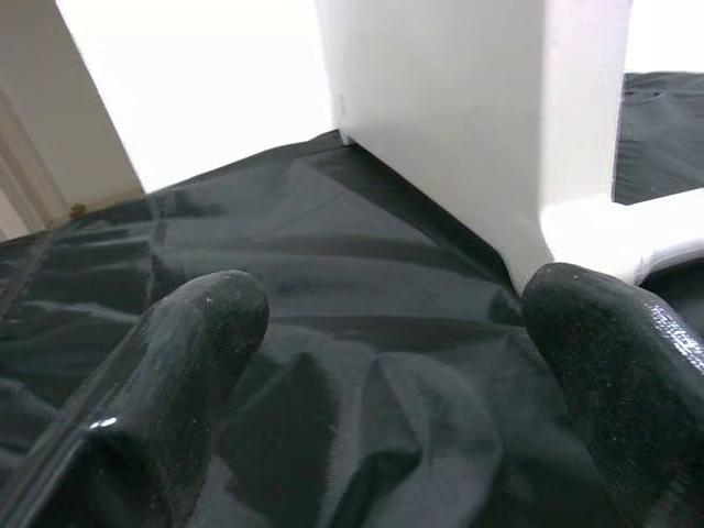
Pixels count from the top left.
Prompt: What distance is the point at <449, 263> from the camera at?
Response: Around 29.4 cm

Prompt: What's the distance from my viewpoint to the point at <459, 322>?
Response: Around 23.4 cm

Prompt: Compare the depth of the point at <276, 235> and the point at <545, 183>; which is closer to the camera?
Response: The point at <545, 183>

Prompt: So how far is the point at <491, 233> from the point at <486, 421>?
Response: Around 13.3 cm

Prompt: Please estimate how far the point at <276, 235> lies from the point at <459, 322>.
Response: Around 21.5 cm

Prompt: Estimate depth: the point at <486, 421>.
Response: Around 18.6 cm

